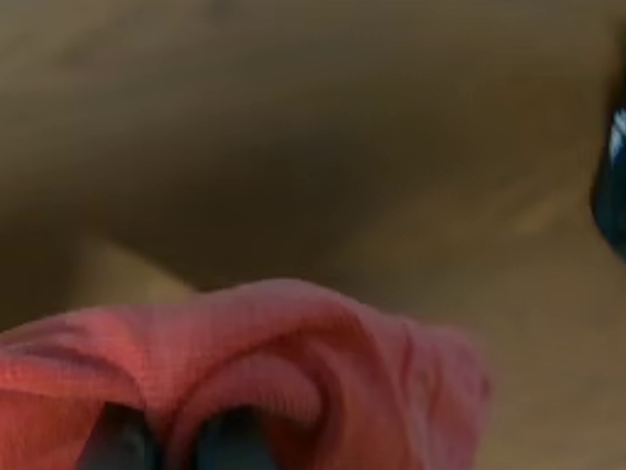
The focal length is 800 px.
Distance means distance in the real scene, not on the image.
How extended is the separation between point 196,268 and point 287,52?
0.656 feet

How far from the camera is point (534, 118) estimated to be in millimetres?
628

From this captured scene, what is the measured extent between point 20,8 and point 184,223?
0.917ft

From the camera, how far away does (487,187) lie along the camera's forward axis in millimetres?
610

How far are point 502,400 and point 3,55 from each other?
0.50 m

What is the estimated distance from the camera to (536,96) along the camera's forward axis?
2.080 ft

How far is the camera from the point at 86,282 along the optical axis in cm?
60.0

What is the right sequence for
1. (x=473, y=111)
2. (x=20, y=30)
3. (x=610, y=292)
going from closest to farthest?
(x=610, y=292), (x=473, y=111), (x=20, y=30)

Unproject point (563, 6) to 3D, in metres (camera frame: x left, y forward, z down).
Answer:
(-0.198, 0.661, -0.184)

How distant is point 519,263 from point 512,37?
0.616ft

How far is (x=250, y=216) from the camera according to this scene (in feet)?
2.01

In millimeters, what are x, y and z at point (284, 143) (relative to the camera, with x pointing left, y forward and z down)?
(24, 632, -73)

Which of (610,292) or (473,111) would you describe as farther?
(473,111)

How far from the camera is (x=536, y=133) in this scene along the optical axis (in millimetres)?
623

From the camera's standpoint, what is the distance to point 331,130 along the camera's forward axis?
24.95 inches

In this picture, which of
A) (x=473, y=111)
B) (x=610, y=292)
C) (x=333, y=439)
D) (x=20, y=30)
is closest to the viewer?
(x=333, y=439)

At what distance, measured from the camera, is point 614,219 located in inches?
23.25

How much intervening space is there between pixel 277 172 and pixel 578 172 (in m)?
0.22

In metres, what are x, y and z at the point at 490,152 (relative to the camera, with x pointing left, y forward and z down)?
(-0.129, 0.620, -0.063)

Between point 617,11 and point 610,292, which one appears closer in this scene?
point 610,292

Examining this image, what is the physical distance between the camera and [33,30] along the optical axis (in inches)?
27.06

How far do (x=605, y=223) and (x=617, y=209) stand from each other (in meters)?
0.01
